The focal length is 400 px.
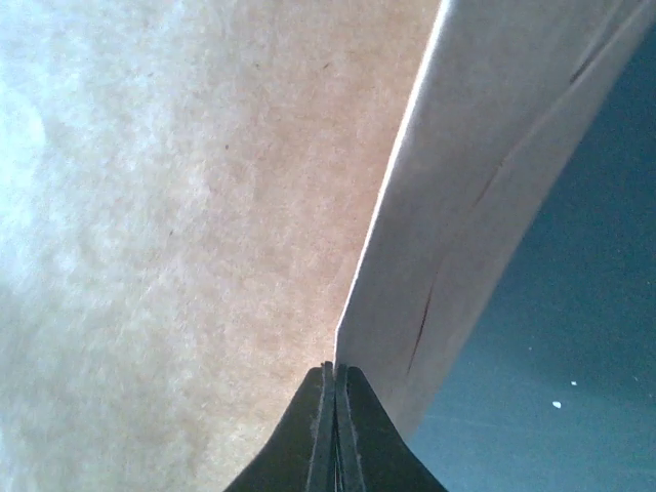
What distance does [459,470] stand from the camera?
28.6cm

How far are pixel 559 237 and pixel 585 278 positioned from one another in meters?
0.03

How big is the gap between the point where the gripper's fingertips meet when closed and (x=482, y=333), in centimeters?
23.0

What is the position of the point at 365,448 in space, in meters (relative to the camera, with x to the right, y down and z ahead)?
(0.006, 0.031, 0.061)

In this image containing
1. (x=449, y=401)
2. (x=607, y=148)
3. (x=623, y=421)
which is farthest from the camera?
(x=449, y=401)

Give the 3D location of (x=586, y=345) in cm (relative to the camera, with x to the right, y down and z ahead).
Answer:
(16.1, 6.0, 24.3)

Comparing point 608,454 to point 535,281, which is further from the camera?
point 535,281

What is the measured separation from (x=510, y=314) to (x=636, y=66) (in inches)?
6.99

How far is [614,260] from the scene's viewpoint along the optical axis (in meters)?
0.24

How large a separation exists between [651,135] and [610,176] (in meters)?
0.03

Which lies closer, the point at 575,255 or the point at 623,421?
the point at 623,421

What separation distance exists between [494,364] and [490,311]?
38 millimetres

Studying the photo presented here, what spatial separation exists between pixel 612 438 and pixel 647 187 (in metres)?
0.15

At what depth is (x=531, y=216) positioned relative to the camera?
0.28 meters

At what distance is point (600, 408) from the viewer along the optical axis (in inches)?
9.13

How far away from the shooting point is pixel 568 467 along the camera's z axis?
0.24m

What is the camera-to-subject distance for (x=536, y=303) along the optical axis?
0.884 ft

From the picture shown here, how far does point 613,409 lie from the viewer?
0.23 metres

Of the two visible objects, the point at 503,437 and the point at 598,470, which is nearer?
the point at 598,470

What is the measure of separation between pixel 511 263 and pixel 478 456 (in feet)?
0.45

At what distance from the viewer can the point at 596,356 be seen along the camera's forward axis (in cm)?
23.9

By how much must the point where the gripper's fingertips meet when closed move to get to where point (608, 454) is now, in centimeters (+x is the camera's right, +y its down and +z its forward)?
(15.9, 8.5, 13.0)

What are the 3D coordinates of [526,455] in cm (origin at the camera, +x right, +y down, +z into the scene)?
(13.1, 13.5, 25.6)

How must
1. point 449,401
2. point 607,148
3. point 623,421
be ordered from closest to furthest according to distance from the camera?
point 623,421, point 607,148, point 449,401

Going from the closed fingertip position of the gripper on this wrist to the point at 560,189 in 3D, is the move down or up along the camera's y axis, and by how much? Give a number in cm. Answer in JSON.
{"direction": "up", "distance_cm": 7.3}

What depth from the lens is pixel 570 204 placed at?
0.871ft
